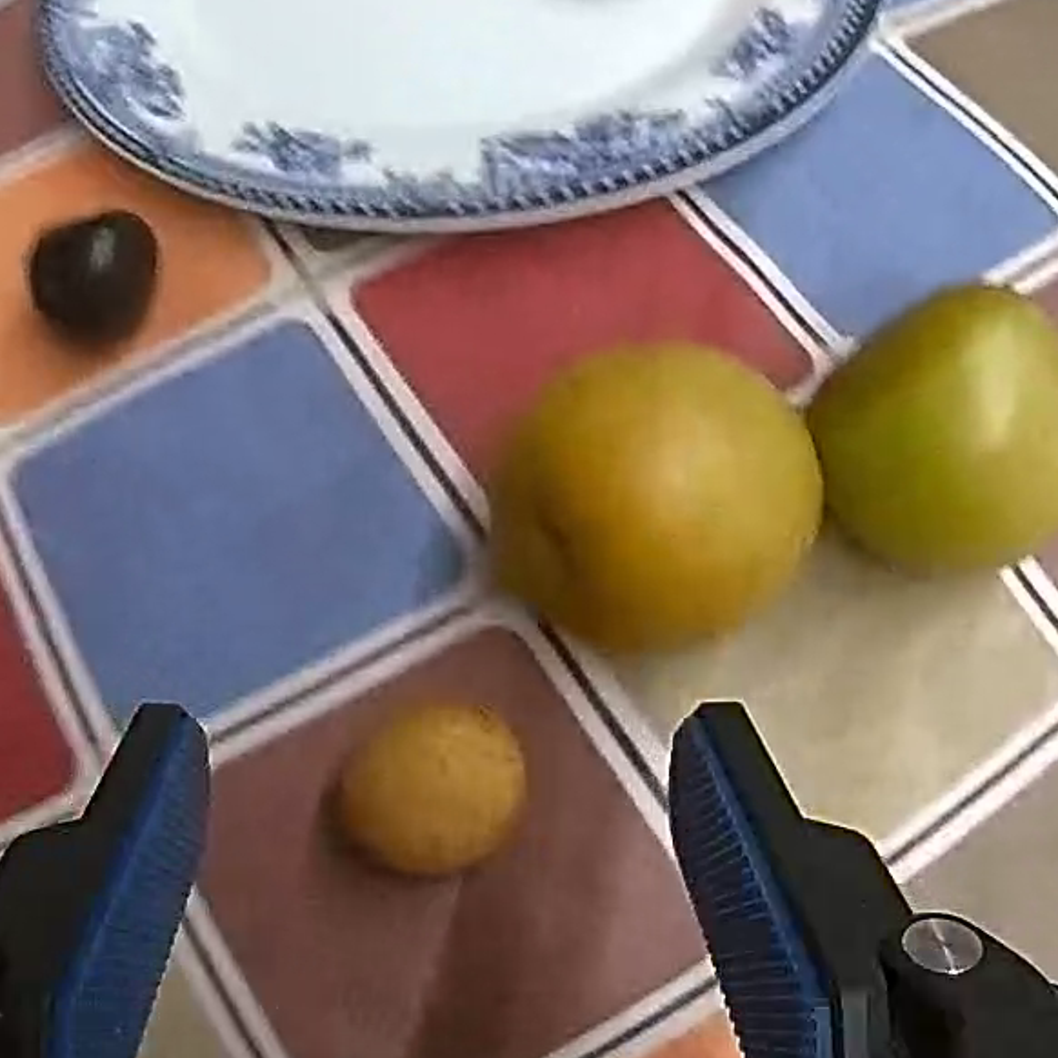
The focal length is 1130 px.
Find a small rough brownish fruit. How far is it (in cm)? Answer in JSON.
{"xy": [433, 788], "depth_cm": 15.5}
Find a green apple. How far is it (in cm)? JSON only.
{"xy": [955, 428], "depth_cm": 15.3}
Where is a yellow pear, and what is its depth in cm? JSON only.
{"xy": [655, 519], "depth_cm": 15.0}
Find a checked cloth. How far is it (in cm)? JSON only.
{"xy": [224, 524], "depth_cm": 20.2}
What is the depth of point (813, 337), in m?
0.211
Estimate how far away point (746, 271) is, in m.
0.220
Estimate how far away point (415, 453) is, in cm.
20.6
